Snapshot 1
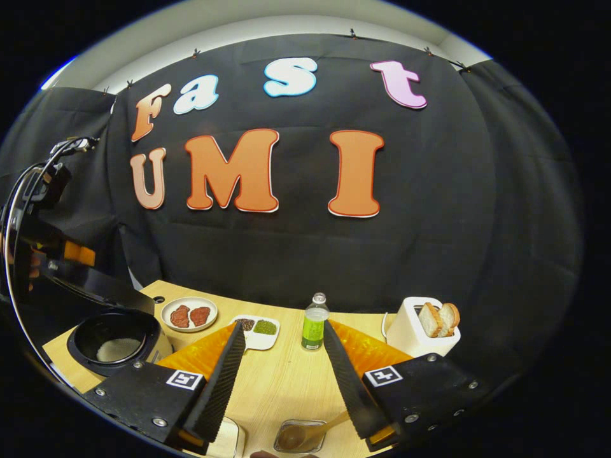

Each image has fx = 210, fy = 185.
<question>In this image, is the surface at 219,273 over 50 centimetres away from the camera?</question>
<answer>Yep.</answer>
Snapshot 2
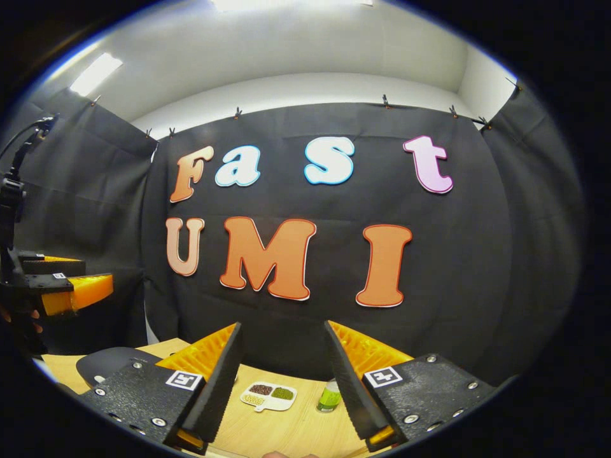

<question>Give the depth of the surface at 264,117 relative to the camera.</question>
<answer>82 centimetres.</answer>
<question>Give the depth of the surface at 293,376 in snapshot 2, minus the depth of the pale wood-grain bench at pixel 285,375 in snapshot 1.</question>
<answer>21 centimetres.</answer>
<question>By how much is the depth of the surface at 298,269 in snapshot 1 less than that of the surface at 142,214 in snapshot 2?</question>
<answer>20 centimetres.</answer>
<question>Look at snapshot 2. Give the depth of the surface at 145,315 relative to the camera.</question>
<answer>76 centimetres.</answer>
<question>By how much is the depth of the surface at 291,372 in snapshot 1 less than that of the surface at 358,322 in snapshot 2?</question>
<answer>21 centimetres.</answer>
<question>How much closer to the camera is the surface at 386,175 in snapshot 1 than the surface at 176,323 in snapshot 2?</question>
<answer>15 centimetres.</answer>
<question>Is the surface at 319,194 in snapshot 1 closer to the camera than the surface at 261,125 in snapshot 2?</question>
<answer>Yep.</answer>
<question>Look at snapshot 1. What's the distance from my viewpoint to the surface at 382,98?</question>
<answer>50 centimetres.</answer>
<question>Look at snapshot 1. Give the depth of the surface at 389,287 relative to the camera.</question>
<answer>62 centimetres.</answer>
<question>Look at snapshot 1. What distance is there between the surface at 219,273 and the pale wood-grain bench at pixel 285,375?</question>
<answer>49 centimetres.</answer>
